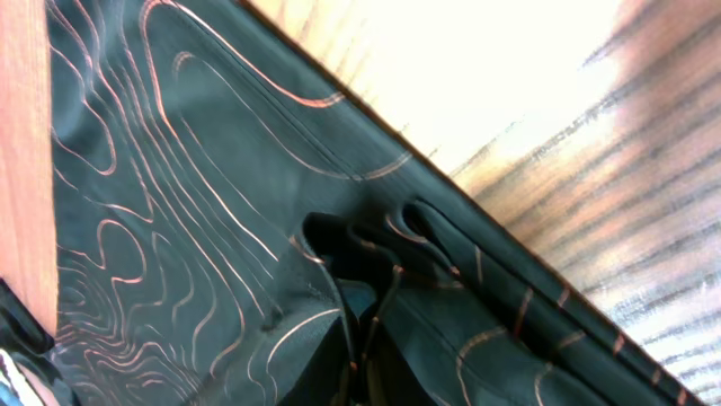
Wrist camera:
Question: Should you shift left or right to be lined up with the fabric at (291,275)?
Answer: Left.

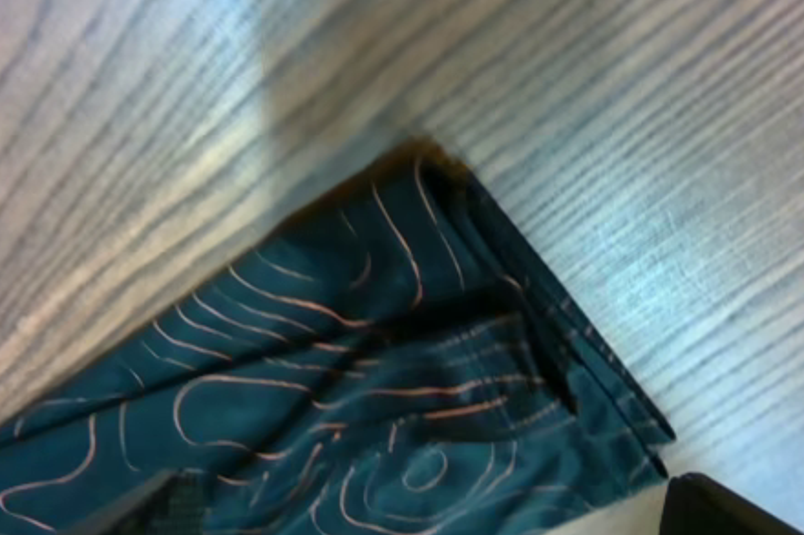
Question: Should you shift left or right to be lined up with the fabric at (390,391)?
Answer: Left.

